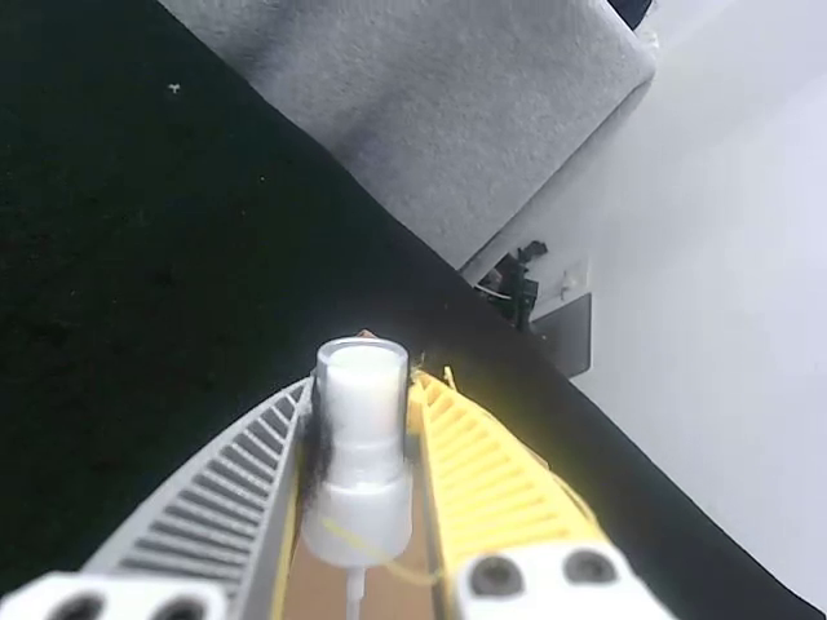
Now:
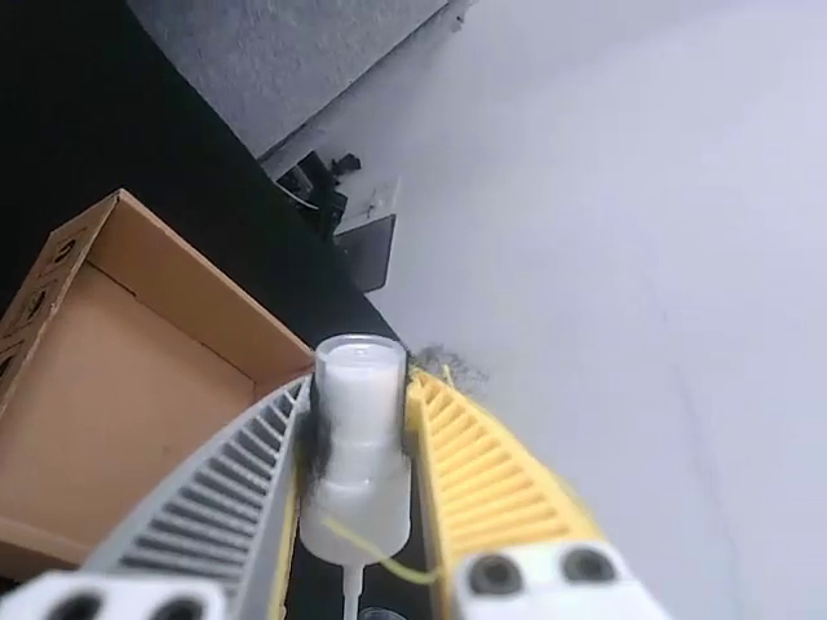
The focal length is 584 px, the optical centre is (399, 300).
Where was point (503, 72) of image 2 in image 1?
[690, 133]
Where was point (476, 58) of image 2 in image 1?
[656, 124]
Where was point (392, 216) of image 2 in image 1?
[587, 295]
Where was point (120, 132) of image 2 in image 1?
[354, 277]
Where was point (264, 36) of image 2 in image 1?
[456, 166]
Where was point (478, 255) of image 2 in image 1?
[694, 327]
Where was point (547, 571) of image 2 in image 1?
on the gripper
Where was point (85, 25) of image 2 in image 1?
[320, 195]
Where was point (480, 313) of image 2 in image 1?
[706, 392]
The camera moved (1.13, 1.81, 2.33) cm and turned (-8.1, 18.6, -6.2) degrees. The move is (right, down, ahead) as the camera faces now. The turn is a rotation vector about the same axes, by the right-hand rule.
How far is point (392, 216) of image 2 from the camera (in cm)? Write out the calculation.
Same point in image 1: (587, 295)
Lens distortion: small
With the camera's turn undone = (587, 295) rotated by (8.1, -18.6, 6.2) degrees = (396, 223)
Parallax in y = 223 - 216 = 7 px, too small to triangulate
Estimated depth ≈ 160.9 cm
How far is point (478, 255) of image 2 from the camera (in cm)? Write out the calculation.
Same point in image 1: (694, 327)
Lens distortion: small
With the camera's turn undone = (694, 327) rotated by (8.1, -18.6, 6.2) degrees = (483, 264)
Parallax in y = 264 - 255 = 9 px, too small to triangulate
Estimated depth ≈ 128.5 cm
